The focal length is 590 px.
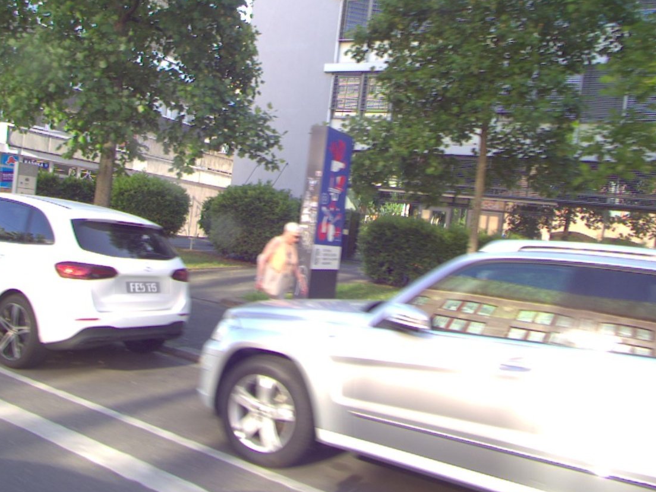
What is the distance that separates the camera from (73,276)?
5.01m

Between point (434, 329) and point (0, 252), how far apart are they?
4183 mm

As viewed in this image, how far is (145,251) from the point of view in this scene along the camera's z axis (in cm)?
563

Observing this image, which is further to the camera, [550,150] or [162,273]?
[550,150]

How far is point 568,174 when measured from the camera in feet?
37.9

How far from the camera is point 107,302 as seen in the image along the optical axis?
5.26m

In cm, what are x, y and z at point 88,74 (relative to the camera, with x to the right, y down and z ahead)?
(-440, -303, 1048)

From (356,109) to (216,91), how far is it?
3.33m

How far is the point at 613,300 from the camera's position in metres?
3.26

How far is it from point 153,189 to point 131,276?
1271 centimetres

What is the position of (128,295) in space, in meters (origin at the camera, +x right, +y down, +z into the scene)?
(-1.90, 0.45, 5.45)

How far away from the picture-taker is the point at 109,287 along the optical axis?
523cm

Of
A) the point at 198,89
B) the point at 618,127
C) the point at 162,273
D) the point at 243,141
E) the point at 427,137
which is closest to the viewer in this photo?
the point at 162,273

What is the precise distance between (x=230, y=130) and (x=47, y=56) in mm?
4092

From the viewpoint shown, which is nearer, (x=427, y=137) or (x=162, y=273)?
(x=162, y=273)

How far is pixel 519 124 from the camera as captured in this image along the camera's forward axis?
11.4m

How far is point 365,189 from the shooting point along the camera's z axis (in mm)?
12517

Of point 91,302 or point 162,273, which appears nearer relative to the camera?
point 91,302

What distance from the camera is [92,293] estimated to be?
509 cm

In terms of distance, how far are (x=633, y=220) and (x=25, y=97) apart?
16.4m

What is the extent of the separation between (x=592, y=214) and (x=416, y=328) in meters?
16.5

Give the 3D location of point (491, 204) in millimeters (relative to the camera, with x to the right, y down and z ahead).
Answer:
(5319, -1309, 19561)

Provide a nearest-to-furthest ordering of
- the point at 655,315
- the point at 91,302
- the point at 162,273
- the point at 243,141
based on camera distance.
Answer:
the point at 655,315
the point at 91,302
the point at 162,273
the point at 243,141
